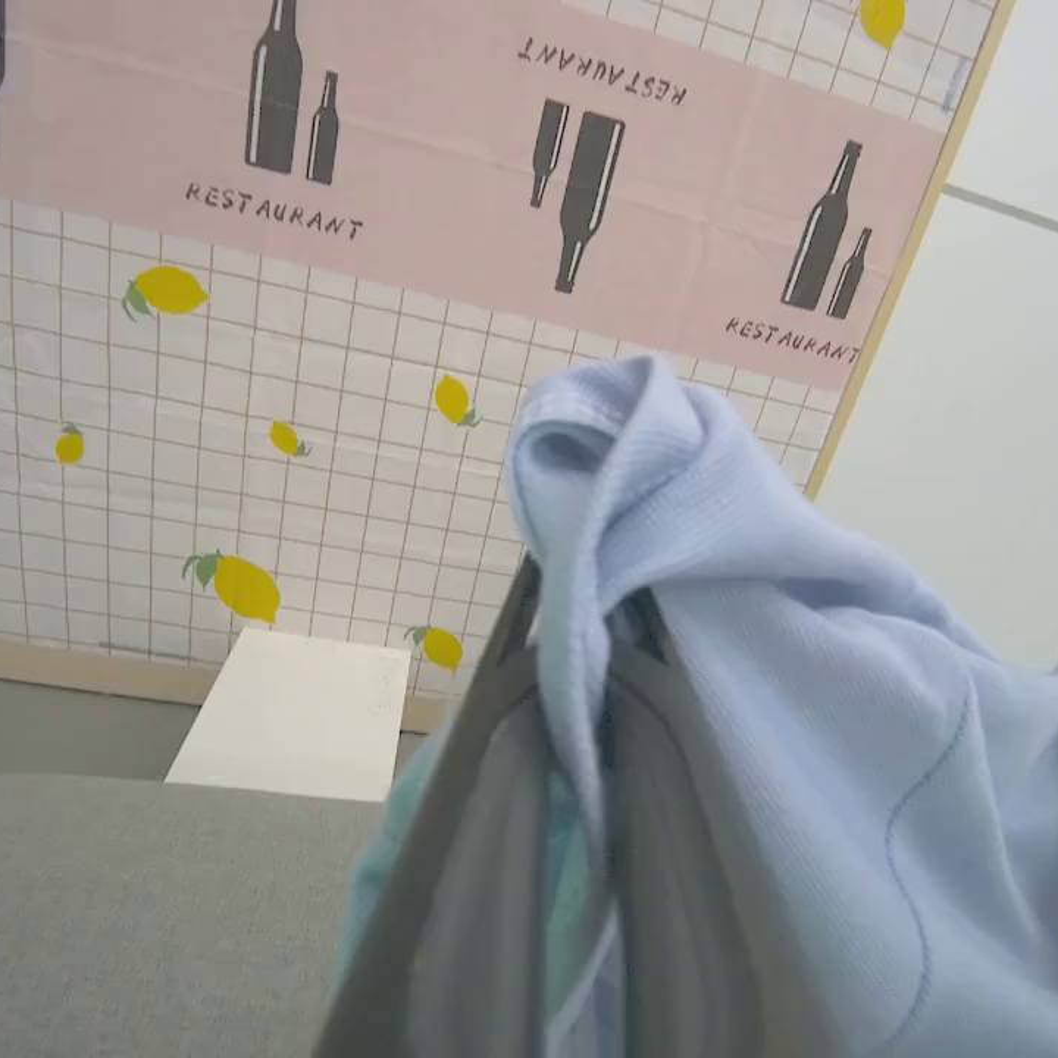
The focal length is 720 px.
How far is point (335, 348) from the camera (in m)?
0.78
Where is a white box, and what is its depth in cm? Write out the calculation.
Pixel: (299, 713)
Endpoints: (207, 698), (397, 738)
Size in the image = sqrt((397 - 207)^2 + (738 - 698)^2) = 194 px
True size ≈ 21.7 cm
Distance = focal length * true size / size in the image = 720 * 21.7 / 194 = 80.5 cm
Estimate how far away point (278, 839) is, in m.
0.42
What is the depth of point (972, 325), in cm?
103.8
